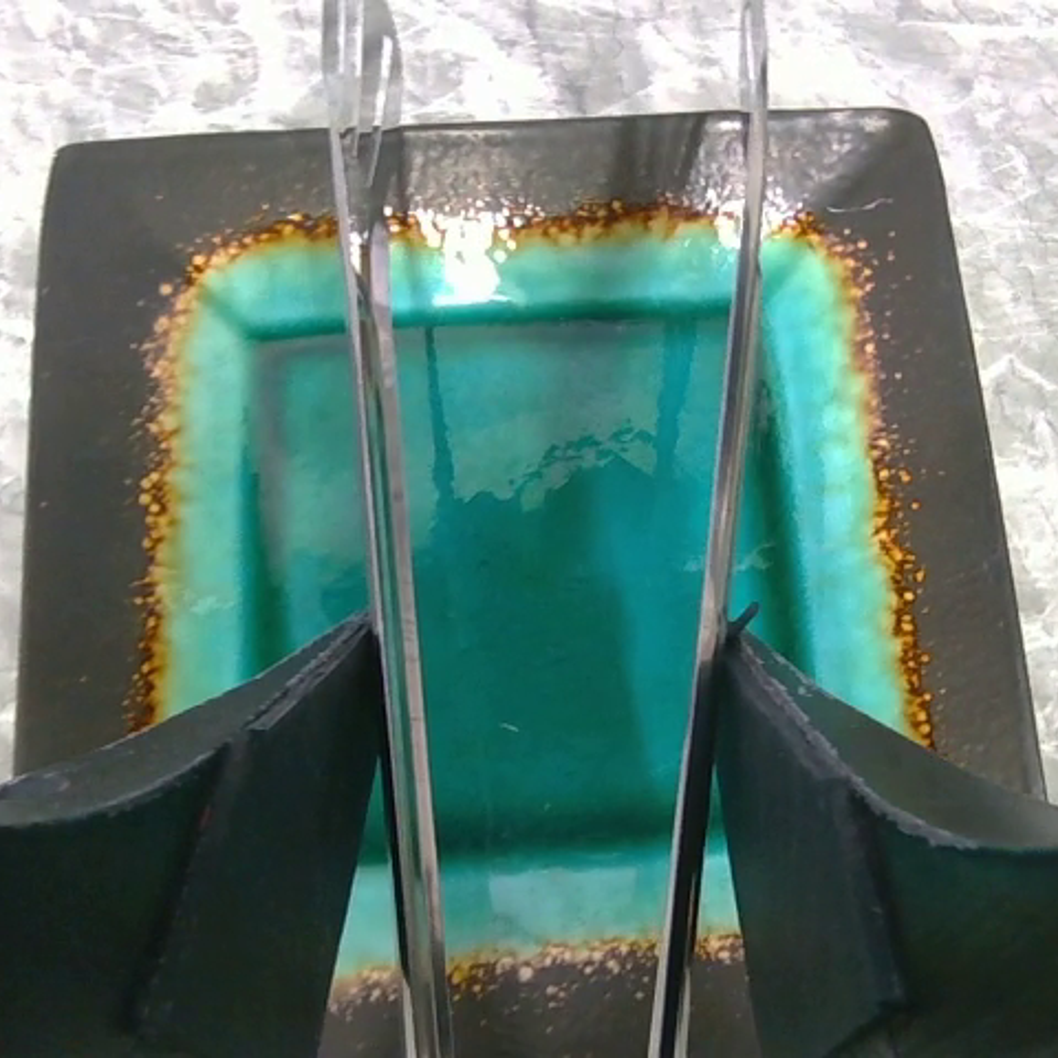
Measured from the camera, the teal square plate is 20.6cm away.
